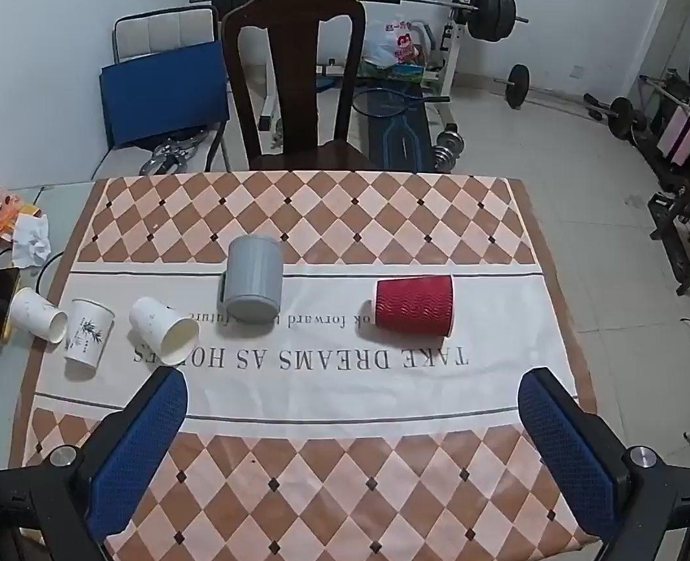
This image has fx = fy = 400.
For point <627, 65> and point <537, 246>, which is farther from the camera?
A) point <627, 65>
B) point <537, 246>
A)

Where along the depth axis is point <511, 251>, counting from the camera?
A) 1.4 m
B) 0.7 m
B)

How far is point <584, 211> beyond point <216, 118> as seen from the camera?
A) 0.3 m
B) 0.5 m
B)

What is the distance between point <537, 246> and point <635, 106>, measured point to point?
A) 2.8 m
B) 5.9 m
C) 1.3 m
A)

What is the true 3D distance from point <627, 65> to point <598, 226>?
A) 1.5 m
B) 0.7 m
A)

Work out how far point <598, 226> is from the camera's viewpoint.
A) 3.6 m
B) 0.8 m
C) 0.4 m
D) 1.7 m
D)

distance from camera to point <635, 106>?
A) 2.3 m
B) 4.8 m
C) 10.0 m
A)

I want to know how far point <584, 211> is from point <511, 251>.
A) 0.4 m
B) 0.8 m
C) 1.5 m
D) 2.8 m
C)

